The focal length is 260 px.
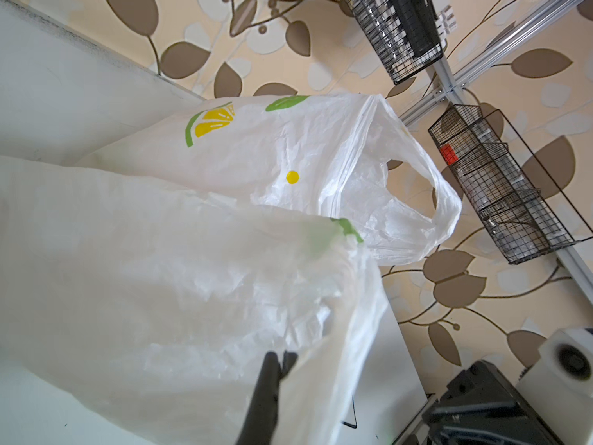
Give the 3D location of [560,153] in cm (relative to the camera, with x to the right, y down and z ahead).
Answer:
(62.7, -15.5, 65.3)

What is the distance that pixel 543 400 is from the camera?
0.715 ft

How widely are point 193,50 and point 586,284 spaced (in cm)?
93.8

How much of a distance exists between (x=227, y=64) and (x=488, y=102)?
0.712m

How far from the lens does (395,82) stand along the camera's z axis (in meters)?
0.514

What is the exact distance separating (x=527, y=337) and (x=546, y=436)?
0.607 meters

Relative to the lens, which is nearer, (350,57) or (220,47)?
(220,47)

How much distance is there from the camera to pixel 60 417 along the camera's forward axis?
220 millimetres

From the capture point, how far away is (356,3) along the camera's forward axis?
37.7 centimetres

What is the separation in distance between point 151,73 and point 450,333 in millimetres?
951

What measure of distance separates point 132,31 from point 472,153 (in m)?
0.798

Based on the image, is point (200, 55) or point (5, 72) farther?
point (200, 55)

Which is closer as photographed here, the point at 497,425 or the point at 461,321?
the point at 497,425

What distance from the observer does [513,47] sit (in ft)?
2.392

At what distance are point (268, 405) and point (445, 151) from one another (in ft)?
2.615

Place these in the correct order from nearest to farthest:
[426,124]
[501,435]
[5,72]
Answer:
[501,435] < [5,72] < [426,124]

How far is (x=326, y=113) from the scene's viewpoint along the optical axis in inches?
9.21

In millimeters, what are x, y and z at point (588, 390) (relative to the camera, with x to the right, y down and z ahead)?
(201, 108, 191)

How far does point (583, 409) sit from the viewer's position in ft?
0.643

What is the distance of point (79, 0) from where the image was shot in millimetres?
392

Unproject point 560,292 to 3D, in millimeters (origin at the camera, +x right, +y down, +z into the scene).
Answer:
(602, 148, 630)

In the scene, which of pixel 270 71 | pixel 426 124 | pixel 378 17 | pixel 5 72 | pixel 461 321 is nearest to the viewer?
pixel 5 72

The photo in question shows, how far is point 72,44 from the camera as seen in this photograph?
0.386 meters
